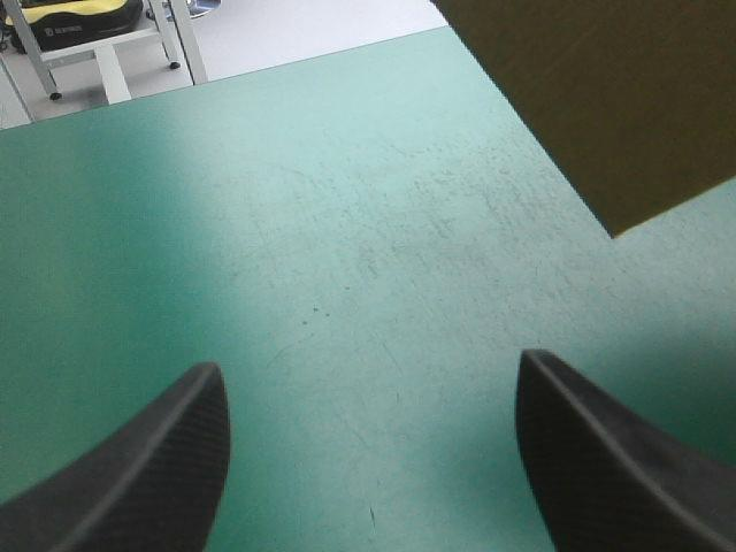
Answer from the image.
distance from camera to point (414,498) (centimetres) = 30
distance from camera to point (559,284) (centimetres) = 41
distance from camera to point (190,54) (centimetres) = 174
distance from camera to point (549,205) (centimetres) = 47
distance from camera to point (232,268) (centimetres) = 45
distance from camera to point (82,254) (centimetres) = 47
